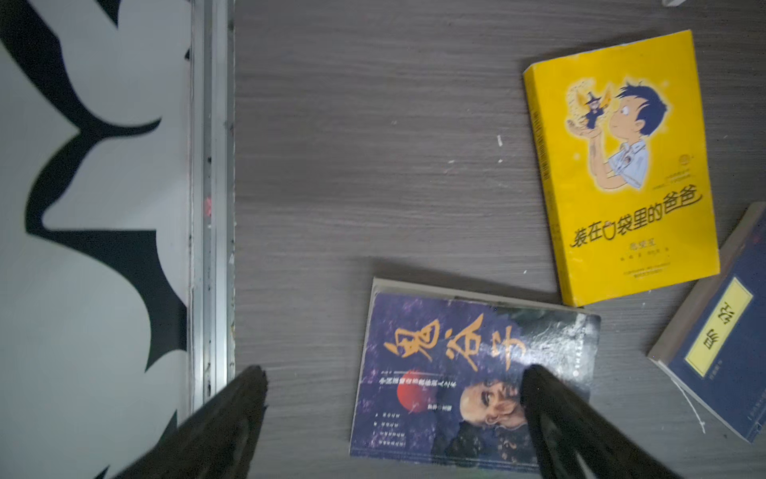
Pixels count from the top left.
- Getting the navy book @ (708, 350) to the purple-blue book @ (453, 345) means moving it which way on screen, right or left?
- left
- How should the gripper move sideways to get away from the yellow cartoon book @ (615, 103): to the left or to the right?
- left
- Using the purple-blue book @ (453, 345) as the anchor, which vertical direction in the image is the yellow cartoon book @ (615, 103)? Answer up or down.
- up
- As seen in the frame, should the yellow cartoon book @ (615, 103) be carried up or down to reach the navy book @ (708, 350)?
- down
